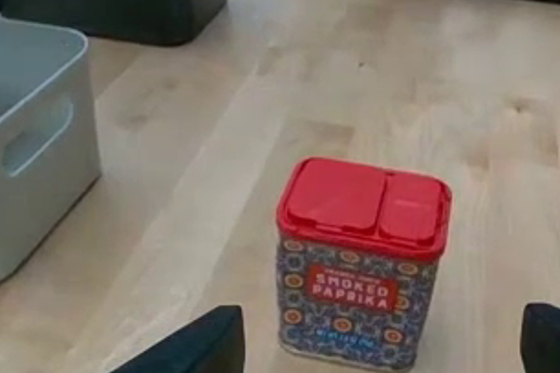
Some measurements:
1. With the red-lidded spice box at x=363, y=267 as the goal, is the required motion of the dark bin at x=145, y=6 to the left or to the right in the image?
right
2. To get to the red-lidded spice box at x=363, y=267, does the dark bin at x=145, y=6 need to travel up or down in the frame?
down
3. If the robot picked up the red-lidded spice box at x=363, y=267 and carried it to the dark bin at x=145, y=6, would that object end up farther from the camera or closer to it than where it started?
farther
